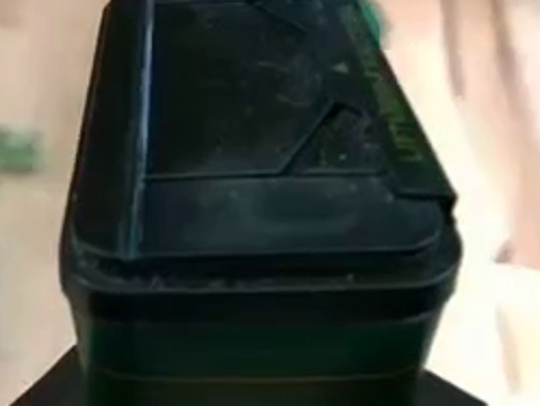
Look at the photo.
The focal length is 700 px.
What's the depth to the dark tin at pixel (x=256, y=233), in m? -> It's 0.055 m away.
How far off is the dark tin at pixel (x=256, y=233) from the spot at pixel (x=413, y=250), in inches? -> That's roughly 0.5 in.
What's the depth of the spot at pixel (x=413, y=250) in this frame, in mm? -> Somewhere near 55 mm.
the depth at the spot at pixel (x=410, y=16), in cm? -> It's roughly 43.0 cm from the lens.
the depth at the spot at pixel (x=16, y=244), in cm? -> It's roughly 26.0 cm from the lens.
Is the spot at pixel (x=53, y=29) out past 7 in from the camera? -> yes
